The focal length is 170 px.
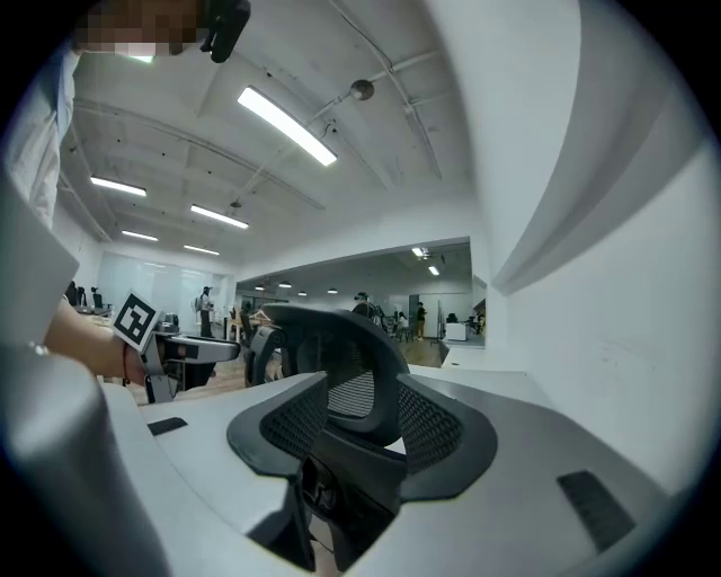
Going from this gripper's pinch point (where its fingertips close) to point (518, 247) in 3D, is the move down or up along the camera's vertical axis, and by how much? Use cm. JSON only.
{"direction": "up", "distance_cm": 26.7}

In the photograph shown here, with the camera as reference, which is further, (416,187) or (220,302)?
(220,302)

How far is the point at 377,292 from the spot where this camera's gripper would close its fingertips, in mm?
5241

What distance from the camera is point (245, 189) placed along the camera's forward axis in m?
2.228

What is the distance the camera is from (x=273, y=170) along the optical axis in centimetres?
230.6

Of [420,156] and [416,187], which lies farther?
[416,187]

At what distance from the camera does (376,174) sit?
89.14 inches

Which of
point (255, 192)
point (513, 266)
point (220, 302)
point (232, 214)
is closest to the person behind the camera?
point (513, 266)

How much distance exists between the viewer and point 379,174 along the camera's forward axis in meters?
2.261

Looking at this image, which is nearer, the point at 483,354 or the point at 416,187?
the point at 483,354

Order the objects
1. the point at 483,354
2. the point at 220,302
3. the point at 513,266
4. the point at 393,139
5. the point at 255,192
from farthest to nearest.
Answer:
the point at 220,302
the point at 255,192
the point at 393,139
the point at 483,354
the point at 513,266

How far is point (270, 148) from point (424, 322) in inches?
220.35

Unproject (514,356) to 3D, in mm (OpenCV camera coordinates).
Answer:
(1284, 561, 1102)

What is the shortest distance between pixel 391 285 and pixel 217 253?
19.947 ft

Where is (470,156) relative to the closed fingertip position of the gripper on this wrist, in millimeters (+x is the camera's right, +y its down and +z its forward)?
(1213, -1551, 1313)

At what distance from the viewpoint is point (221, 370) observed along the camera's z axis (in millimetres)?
2499

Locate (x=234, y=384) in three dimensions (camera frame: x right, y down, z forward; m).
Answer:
(-2.002, 1.490, 2.115)

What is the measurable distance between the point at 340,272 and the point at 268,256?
7.376 ft

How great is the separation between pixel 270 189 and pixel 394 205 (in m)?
2.499

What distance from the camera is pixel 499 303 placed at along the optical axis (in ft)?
4.974

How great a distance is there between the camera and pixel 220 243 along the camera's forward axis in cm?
498.3

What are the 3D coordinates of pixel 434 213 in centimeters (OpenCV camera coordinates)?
(99.8, -106.2, 214.3)

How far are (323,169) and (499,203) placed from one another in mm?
2500

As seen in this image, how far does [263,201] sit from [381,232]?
9.273 ft

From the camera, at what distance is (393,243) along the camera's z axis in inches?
97.23

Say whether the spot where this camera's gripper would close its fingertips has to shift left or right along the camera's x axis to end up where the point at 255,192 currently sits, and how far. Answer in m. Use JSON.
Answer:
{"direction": "left", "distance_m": 2.226}

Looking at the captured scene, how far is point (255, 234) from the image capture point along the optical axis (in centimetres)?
470.4
